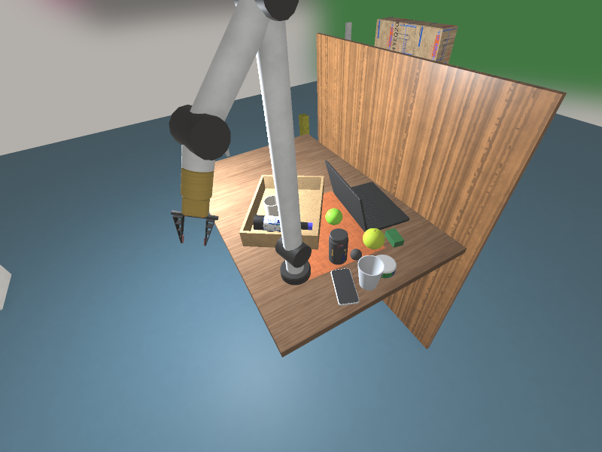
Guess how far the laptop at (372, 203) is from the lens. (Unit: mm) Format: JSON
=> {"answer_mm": 1284}
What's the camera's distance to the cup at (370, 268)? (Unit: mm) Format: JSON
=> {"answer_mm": 979}
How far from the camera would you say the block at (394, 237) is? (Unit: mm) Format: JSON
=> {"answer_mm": 1099}
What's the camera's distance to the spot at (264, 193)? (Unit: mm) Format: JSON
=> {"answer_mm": 1397}
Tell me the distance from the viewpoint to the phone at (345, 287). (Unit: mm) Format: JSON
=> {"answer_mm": 969}
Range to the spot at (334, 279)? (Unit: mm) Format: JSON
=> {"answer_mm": 997}
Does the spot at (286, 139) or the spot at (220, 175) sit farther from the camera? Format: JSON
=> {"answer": "spot at (220, 175)"}
